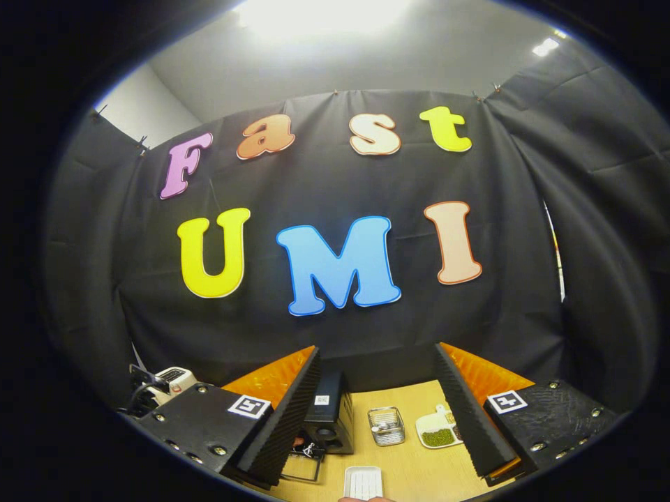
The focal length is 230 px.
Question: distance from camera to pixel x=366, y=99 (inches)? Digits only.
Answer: 29.0

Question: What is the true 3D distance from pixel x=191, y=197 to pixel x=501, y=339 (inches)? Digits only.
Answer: 50.4

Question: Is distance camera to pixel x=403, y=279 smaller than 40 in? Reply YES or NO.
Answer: YES

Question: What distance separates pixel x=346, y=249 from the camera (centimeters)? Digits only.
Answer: 65.9

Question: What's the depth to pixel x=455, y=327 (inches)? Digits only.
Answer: 24.1

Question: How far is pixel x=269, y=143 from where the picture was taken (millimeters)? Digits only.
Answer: 705

